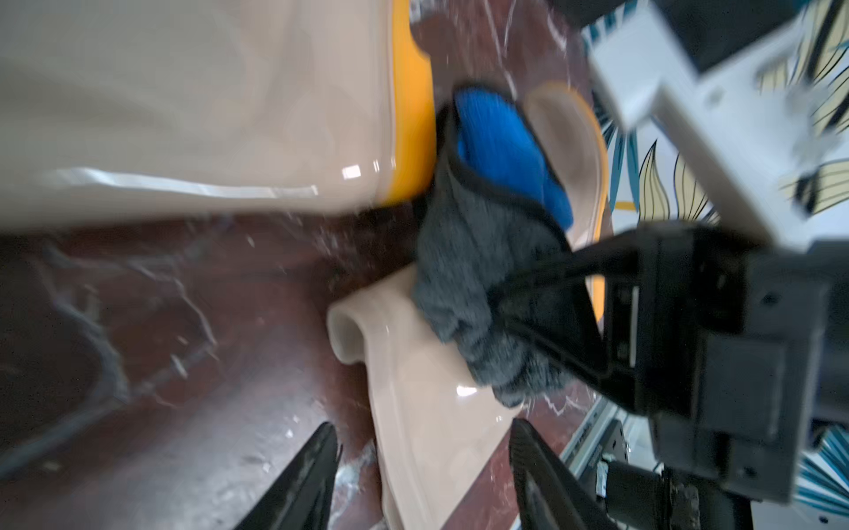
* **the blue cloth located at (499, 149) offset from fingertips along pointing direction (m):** 0.081
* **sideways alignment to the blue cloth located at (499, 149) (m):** 0.035 to the right
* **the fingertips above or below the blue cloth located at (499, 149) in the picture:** below
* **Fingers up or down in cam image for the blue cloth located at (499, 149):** up
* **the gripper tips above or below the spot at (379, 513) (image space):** above
